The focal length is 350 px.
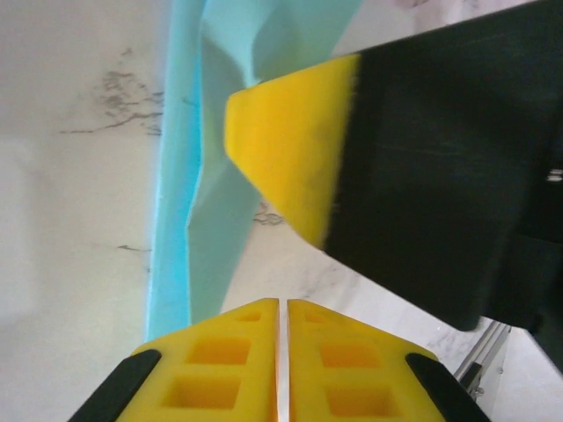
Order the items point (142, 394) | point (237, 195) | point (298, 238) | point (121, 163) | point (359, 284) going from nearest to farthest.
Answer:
point (142, 394), point (121, 163), point (237, 195), point (298, 238), point (359, 284)

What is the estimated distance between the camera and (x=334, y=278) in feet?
0.502

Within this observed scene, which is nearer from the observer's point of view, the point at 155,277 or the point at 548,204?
the point at 548,204

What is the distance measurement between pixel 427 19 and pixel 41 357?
197 millimetres

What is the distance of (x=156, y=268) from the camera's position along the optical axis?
0.090m

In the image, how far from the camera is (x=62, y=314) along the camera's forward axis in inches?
2.99

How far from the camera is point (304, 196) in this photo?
0.213 ft

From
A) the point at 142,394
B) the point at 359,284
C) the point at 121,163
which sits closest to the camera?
the point at 142,394

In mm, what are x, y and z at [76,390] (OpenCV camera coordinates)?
(-49, 43, 82)

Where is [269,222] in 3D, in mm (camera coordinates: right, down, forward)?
(-4, 5, 117)

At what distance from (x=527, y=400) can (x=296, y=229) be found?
74.7 centimetres

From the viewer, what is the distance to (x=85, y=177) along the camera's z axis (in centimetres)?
7.4

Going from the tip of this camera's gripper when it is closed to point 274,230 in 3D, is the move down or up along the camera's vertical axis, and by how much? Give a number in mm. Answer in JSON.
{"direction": "up", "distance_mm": 22}

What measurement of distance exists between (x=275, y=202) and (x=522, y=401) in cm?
75.2

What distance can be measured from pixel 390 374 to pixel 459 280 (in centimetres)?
1.9

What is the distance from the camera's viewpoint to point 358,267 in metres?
0.064

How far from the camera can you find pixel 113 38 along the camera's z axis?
0.236 ft

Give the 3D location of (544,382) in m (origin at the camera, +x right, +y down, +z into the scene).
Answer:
(0.438, 0.288, 0.568)

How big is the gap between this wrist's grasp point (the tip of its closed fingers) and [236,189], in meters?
0.039

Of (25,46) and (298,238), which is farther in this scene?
(298,238)

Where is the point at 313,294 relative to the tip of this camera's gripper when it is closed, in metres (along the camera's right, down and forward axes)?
(0.013, 0.006, 0.049)

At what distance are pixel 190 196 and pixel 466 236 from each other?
0.066m

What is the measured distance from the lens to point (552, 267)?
0.207ft

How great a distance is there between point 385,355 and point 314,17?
0.329 ft

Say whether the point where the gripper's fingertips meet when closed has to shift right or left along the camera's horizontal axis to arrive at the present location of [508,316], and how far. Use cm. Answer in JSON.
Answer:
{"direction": "right", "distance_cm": 4.5}

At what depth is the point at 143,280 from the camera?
0.088m
